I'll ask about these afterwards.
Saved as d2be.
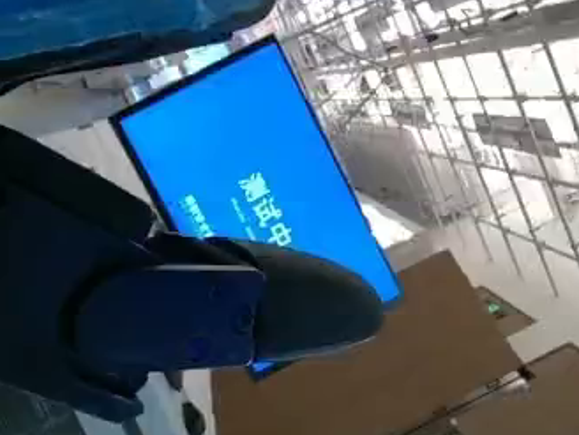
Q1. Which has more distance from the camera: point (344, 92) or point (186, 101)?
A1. Point (344, 92) is farther.

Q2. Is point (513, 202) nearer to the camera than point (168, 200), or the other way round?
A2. Point (168, 200), I think.

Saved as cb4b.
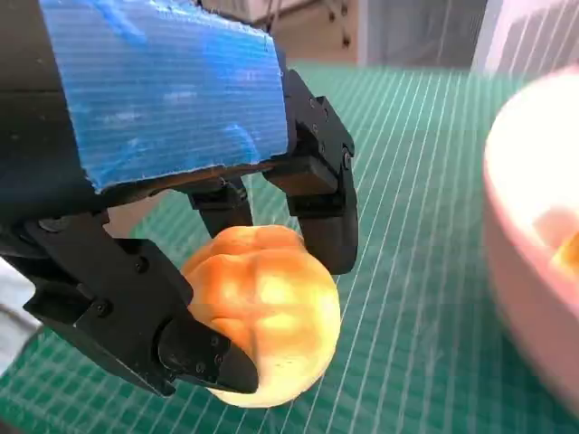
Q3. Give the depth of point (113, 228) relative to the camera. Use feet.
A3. 0.9ft from the camera.

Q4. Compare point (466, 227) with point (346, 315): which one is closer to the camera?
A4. Point (346, 315), I think.

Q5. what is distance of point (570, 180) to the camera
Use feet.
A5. Somewhere near 0.6ft.

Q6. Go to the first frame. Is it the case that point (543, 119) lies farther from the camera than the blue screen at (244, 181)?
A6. Yes

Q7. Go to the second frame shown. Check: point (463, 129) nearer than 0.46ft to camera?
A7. No

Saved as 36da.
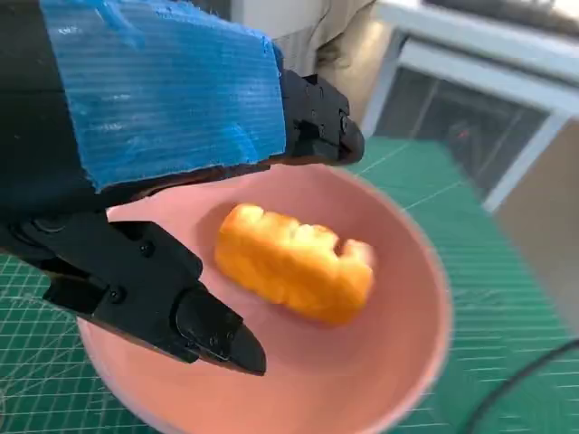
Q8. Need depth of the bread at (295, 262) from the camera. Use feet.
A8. Roughly 0.8ft from the viewpoint.

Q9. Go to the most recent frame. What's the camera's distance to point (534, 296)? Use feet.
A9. Somewhere near 1.1ft.

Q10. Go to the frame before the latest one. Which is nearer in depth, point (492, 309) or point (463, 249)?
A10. Point (492, 309) is closer to the camera.

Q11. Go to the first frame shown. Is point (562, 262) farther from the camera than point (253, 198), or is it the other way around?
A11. Point (562, 262) is deeper.

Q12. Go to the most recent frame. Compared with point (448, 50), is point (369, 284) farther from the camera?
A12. No

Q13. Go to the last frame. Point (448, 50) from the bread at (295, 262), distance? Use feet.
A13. Estimated: 2.9ft.

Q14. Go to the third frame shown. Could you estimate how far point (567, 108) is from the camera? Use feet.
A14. Maybe 2.8ft.

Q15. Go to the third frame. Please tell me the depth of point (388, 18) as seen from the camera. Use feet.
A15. It's roughly 2.9ft from the lens.

